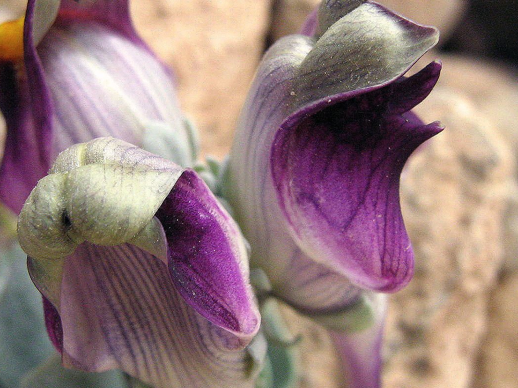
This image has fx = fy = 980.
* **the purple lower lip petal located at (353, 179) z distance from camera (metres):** 0.04
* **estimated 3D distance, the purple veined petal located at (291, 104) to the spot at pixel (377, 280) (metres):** 0.01
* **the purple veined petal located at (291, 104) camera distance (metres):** 0.04
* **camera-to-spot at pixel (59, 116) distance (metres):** 0.05
